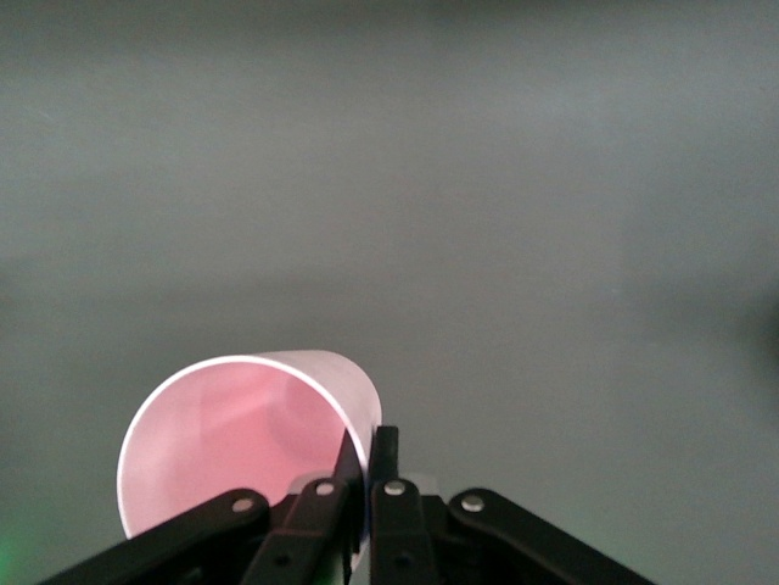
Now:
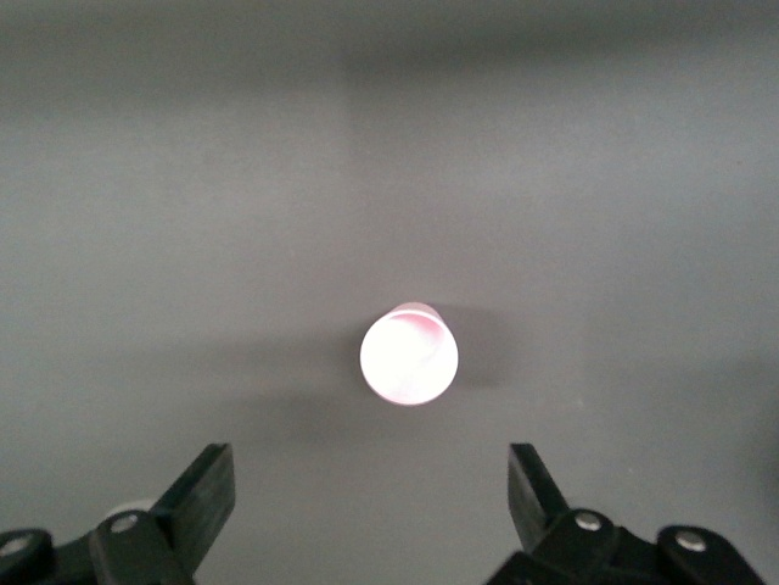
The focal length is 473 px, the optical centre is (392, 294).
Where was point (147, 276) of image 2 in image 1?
[257, 192]
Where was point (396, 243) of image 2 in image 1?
[471, 160]
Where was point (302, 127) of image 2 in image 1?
[393, 58]
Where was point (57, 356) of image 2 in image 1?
[179, 263]
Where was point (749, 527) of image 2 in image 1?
[739, 384]
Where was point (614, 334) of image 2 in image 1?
[647, 234]
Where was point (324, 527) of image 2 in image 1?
[405, 396]
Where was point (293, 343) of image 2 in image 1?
[383, 246]
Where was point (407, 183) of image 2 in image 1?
[482, 108]
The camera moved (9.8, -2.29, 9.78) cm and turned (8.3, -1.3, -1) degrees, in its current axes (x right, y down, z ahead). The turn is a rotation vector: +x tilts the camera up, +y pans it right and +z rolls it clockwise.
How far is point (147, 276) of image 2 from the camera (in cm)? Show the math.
Same point in image 1: (257, 192)
Lens distortion: small
Without the rotation = (257, 192) rotated by (-8.3, 1.3, 1) degrees = (272, 260)
Disparity in x = 272 - 147 = 125 px
Pixels from centre = 272 - 392 = -120 px
Depth = (focal length × move right - pixels from centre × move ahead) / disparity = (473 × 9.8 - (-120) × 9.78) / 125 = (4635.4 - (-1173.6)) / 125 = 5809 / 125 = 46.5 cm
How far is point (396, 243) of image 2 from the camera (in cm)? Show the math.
Same point in image 1: (471, 160)
Lens distortion: small
Without the rotation = (471, 160) rotated by (-8.3, 1.3, 1) degrees = (481, 233)
Disparity in x = 481 - 396 = 85 px
Pixels from centre = 481 - 392 = 89 px
Depth = (focal length × move right - pixels from centre × move ahead) / disparity = (473 × 9.8 - 89 × 9.78) / 85 = (4635.4 - 870.42) / 85 = 3764.98 / 85 = 44.3 cm
